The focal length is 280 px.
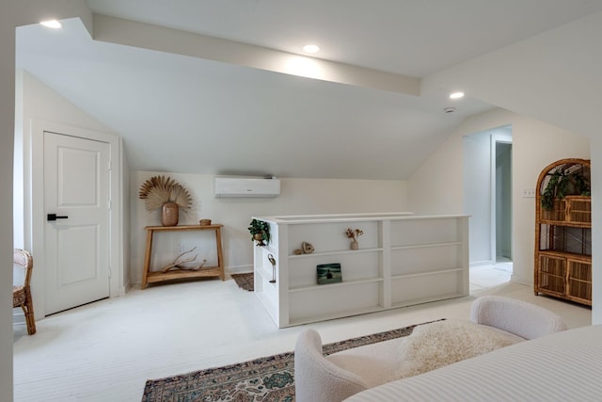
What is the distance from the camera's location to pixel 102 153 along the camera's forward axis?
3139 mm

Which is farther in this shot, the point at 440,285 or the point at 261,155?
the point at 261,155

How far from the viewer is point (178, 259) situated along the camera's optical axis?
4039 millimetres

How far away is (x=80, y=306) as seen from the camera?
2.93m

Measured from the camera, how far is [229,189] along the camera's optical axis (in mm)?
4109

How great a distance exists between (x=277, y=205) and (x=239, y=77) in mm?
2289

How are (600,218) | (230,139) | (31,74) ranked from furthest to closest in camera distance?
(230,139) > (31,74) > (600,218)

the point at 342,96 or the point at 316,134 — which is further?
the point at 316,134

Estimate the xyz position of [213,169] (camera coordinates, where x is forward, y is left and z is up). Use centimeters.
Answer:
(415, 130, 46)

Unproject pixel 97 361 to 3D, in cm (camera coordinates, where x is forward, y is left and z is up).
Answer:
(193, 141, -111)

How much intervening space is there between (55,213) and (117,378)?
1880 millimetres

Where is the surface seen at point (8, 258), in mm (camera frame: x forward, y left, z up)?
(1170, 1228, -241)

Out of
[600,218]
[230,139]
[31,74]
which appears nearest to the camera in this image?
[600,218]

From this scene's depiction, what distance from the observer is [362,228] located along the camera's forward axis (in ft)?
9.35

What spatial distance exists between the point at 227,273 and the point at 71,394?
264cm

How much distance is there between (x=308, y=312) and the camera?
8.52 ft

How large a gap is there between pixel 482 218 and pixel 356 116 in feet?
9.07

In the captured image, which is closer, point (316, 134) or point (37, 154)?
point (37, 154)

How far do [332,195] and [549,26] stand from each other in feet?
11.0

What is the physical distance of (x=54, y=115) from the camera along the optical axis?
107 inches

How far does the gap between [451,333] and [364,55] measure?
244 cm

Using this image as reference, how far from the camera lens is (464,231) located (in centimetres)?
322

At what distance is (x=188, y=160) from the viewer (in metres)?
3.88
